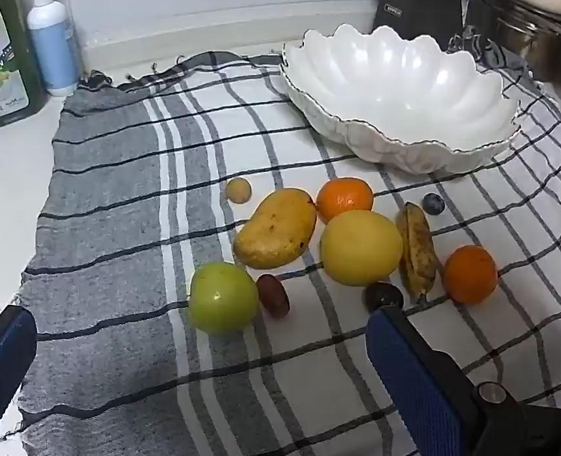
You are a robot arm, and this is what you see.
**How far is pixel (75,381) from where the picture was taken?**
0.228 m

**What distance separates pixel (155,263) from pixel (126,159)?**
0.143 m

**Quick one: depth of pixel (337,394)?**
0.246 m

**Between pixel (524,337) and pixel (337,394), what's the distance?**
0.166 m

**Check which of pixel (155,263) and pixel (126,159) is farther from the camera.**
pixel (126,159)

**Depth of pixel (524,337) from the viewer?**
0.275 m

